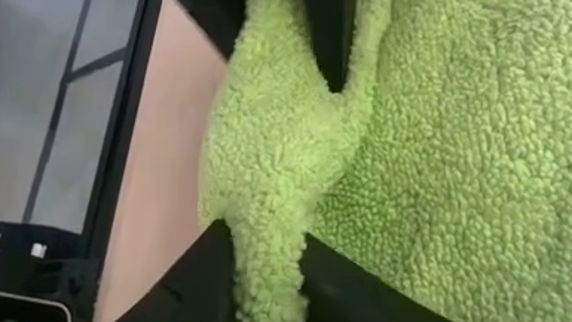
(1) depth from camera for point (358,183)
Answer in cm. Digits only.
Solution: 11.3
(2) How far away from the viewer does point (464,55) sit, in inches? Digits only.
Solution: 4.4
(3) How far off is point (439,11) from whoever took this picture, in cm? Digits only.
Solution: 11.9
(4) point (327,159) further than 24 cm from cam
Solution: nope
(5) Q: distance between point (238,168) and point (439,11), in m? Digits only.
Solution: 0.062
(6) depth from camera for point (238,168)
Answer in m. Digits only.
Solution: 0.099
